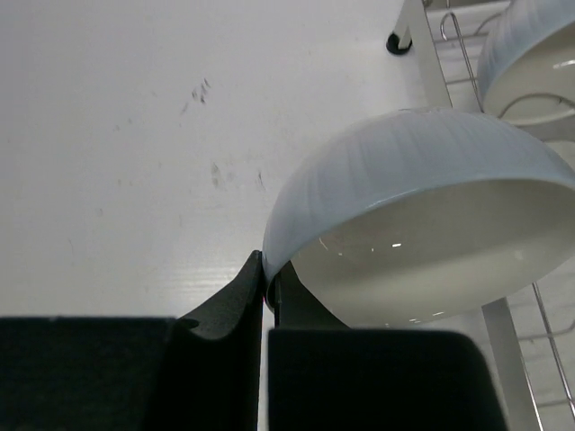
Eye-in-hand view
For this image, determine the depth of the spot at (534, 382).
Around 257 millimeters.
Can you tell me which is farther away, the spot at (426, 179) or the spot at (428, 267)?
The spot at (428, 267).
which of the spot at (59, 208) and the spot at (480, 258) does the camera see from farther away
The spot at (59, 208).
